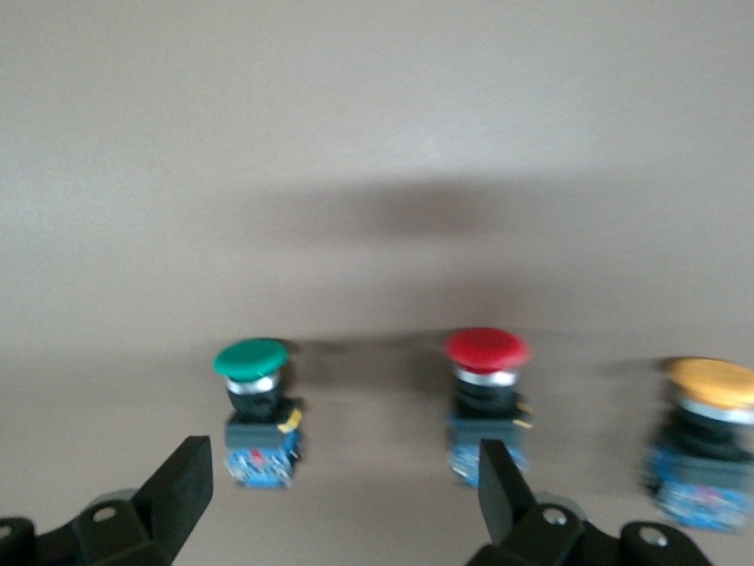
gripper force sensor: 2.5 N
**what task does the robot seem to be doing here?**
pressing or picking up push buttons

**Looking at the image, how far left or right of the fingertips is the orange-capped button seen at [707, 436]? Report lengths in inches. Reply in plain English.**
Looks like 7 inches right.

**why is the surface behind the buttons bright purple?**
it isn't purple, it's a plain greyish-beige.

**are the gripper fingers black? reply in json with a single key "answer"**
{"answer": "yes"}

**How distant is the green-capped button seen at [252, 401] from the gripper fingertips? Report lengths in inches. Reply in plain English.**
4 inches.

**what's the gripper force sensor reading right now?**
the gripper force sensor reads 2.5 N.

